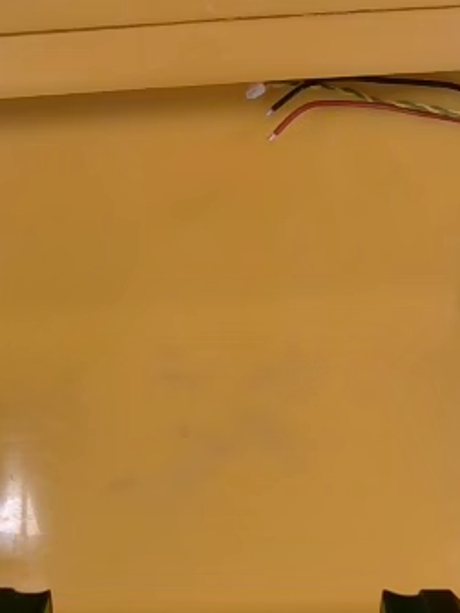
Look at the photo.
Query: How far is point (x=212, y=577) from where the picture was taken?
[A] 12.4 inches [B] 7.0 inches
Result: A
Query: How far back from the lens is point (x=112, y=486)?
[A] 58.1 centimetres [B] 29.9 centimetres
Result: B
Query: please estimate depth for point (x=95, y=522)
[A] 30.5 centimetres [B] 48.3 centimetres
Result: A
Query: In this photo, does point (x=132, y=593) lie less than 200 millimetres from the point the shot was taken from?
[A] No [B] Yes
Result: A
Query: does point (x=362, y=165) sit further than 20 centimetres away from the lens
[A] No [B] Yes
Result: B
